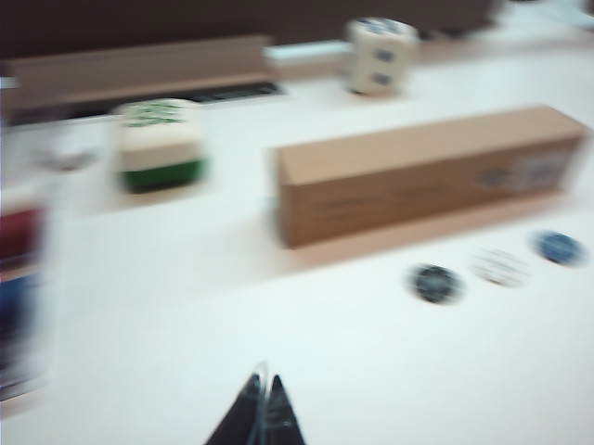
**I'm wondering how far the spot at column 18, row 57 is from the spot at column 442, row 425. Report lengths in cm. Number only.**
69.8

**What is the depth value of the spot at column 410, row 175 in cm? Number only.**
35.2

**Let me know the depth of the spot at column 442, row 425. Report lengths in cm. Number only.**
25.1

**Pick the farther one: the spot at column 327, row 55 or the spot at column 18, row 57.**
spot at column 327, row 55

